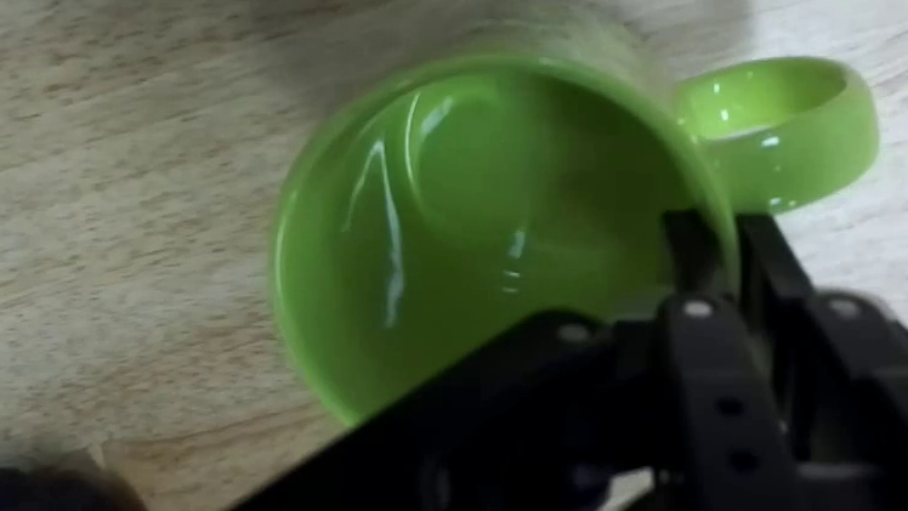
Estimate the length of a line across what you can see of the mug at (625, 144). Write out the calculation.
True size ≈ 13.1 cm
Opposite edges: (270, 278), (840, 64)
Size in pixels = sqrt((840 - 270)^2 + (278 - 64)^2) = 609 px
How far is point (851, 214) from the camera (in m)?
0.260
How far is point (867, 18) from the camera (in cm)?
24.4
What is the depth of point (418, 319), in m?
0.211
